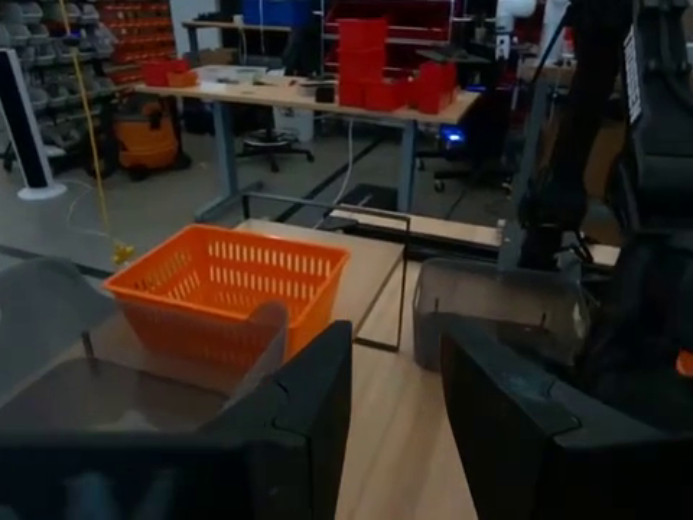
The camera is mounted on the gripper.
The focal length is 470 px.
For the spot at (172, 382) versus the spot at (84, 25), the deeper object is the spot at (84, 25).
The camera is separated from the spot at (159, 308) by 335 millimetres.
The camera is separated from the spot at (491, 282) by 711 millimetres.
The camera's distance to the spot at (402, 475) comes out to 426 millimetres.
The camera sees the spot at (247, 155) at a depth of 3919 millimetres.
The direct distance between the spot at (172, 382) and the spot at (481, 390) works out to 314 millimetres.
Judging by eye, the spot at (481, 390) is 81 millimetres from the camera.
